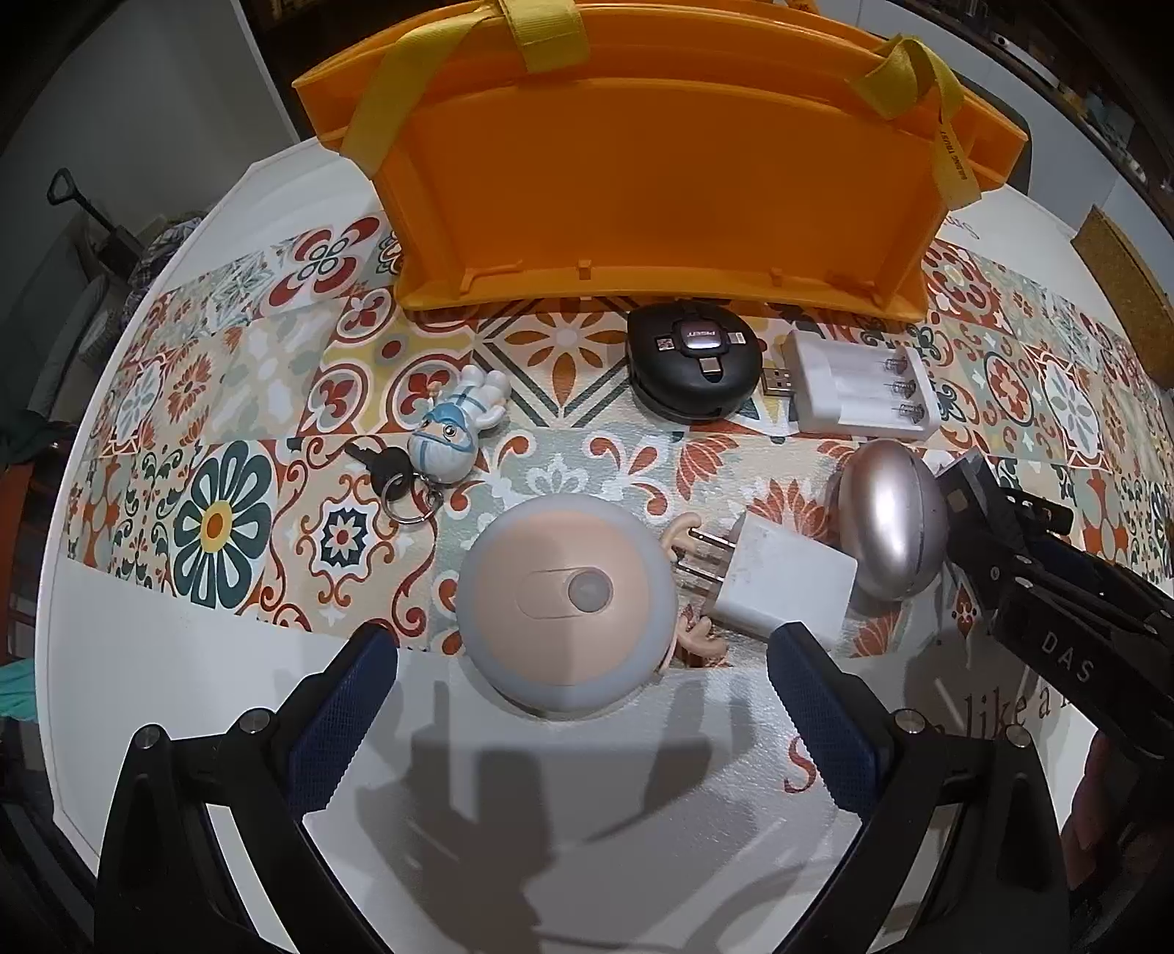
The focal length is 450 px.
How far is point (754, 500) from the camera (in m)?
0.168
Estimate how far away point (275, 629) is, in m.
0.162
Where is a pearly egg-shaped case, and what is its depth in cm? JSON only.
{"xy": [892, 524], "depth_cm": 13.2}
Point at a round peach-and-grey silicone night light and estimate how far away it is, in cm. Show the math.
Position in the image: (568, 594)
Edges: (458, 626), (673, 580)
Span in pixels = √((673 − 458)² + (626 − 580)²) = 220 px
Physical span ≈ 6.8 cm
Distance = focal length × physical span / span in pixels = 450 × 6.8 / 220 = 13.9 cm
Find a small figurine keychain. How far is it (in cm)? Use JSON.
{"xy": [455, 426], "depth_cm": 16.1}
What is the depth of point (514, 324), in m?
0.207
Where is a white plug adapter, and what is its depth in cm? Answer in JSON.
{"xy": [777, 580], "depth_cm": 13.4}
